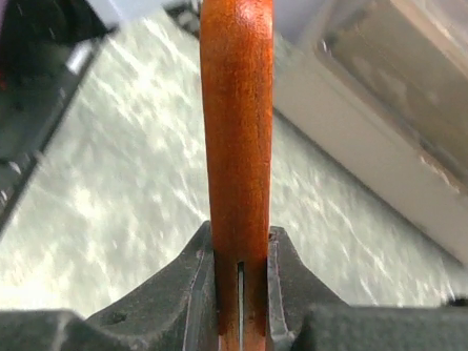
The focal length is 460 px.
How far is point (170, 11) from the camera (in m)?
0.536
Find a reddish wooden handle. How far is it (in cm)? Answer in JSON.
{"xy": [238, 4], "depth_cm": 8.7}
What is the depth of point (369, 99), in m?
0.498
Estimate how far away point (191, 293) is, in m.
0.088
